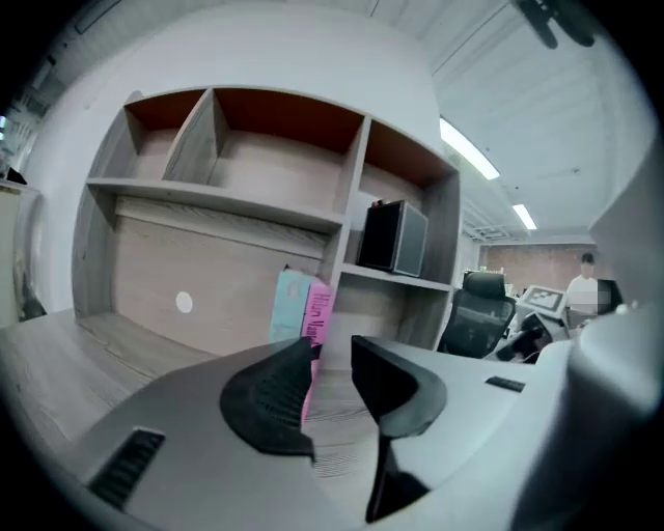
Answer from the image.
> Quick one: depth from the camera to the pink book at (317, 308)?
181 mm
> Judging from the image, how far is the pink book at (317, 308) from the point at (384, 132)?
330 mm
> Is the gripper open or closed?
Open
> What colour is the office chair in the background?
Black
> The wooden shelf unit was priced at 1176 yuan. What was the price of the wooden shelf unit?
1176 yuan
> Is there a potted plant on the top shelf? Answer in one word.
No
